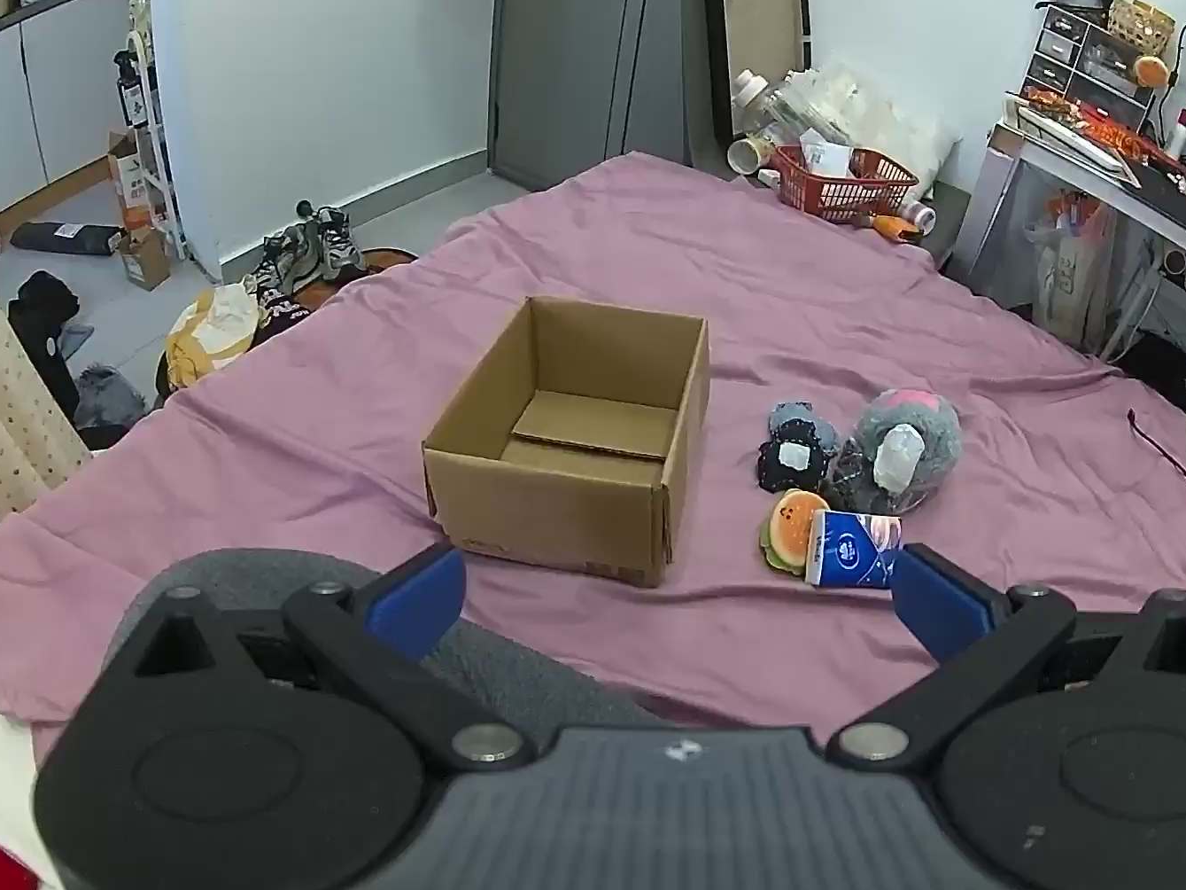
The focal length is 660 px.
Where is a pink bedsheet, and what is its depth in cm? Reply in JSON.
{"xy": [298, 445], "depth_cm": 47.0}
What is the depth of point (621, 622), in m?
0.406
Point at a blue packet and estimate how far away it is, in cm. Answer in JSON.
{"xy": [854, 550], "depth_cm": 43.3}
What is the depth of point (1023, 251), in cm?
114.8
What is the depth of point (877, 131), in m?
1.105
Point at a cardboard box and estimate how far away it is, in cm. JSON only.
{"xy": [598, 481], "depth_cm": 36.2}
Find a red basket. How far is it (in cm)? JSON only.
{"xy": [878, 190], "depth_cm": 93.5}
